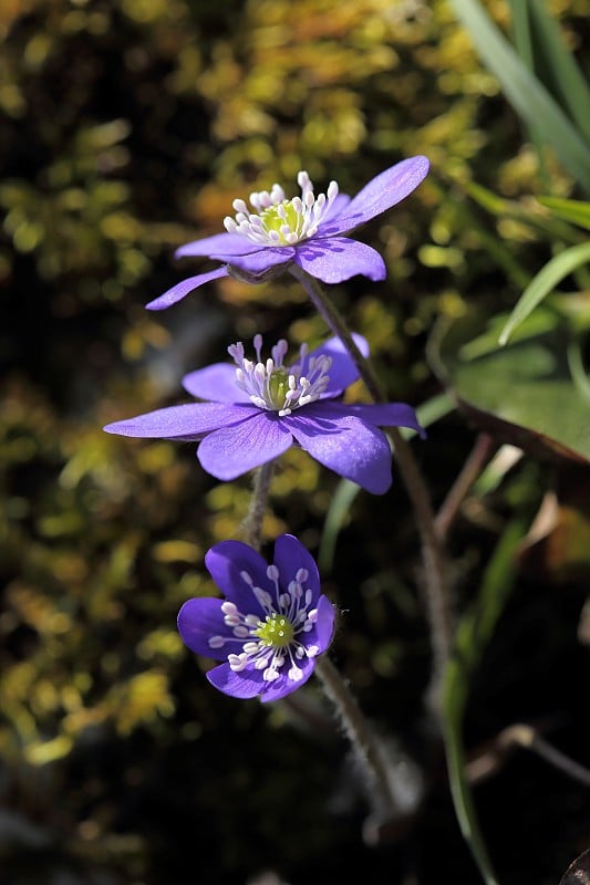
which of the spot at (503, 572) and the hepatica flower at (279, 415) does the camera see from farther away

the spot at (503, 572)

which of the spot at (413, 654) and the purple petal at (183, 420) does the camera see from farther away

the spot at (413, 654)

camera to the spot at (359, 164) distance pls

~17.1 centimeters

Not the pixel distance, the real one: how far is the purple petal at (183, 420) from the hepatica flower at (279, 415)?

~0.8 centimeters

Compute the depth of the spot at (415, 651) in camera coordinates.

~16.7 centimeters

